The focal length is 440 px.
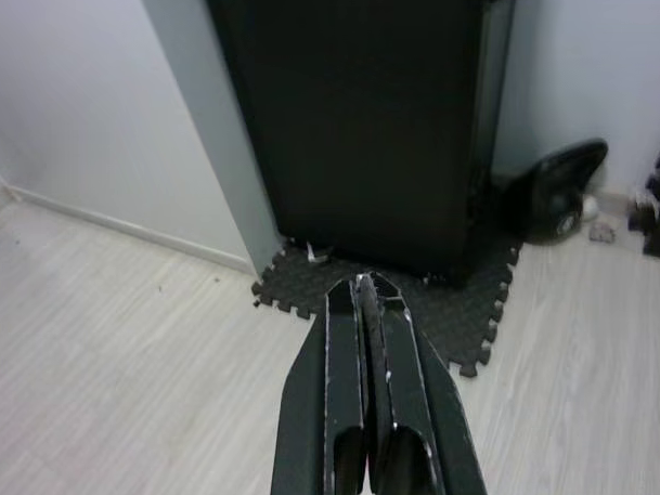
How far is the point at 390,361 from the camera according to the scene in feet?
0.247

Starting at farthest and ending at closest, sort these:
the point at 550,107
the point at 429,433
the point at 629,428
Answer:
the point at 550,107 > the point at 629,428 > the point at 429,433

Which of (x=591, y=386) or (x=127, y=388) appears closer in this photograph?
(x=591, y=386)

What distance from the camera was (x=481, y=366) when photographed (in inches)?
36.20

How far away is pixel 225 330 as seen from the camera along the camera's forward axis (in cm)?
108.1

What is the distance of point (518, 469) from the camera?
78.6cm

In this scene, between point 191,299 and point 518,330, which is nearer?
point 518,330

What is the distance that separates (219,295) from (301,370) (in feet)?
3.686

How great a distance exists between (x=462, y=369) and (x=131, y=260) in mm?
985

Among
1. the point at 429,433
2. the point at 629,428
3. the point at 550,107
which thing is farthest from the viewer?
the point at 550,107

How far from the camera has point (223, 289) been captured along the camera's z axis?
1.168 metres

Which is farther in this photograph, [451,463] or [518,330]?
[518,330]

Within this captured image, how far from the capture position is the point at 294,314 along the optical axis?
106.5 cm

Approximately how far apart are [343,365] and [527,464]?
87.1cm

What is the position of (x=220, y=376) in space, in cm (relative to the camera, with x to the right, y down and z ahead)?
(-24.7, 29.0, 100.0)

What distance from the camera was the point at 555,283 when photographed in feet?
3.315

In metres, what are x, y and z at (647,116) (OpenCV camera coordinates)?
(0.651, -0.269, 0.913)

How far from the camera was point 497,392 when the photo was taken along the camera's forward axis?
2.875ft

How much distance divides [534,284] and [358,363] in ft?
3.450

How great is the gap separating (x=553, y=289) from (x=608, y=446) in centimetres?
33.5

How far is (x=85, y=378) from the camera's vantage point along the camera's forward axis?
1.074m

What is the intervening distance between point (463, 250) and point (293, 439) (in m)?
0.883

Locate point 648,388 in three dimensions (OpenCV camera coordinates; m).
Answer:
(0.595, 0.264, 0.835)
